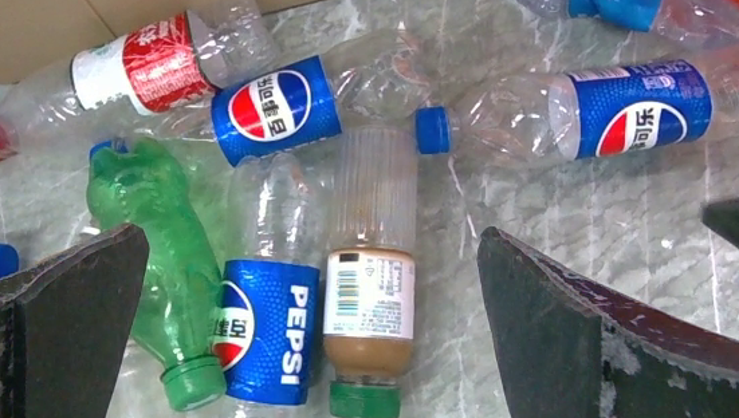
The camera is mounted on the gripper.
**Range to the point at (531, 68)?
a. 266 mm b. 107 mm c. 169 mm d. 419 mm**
d

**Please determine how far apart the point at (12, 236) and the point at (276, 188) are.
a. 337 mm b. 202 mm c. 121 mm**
b

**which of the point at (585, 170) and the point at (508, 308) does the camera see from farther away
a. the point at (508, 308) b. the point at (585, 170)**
b

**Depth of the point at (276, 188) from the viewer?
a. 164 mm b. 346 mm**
b

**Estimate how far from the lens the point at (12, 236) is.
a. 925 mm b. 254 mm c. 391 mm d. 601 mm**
c

